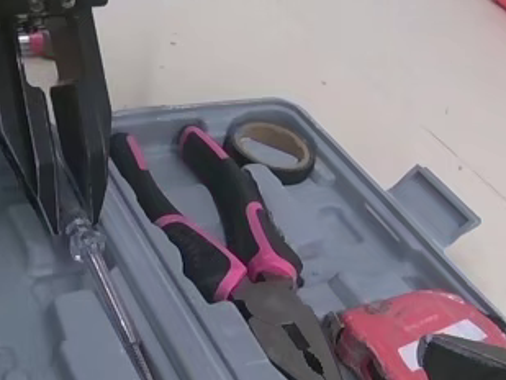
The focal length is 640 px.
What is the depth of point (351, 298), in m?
0.251
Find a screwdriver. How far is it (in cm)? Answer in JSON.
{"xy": [85, 239], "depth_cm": 23.6}
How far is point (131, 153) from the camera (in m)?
0.283
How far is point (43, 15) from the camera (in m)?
0.208
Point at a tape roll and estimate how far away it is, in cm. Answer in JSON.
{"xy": [257, 141], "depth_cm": 32.5}
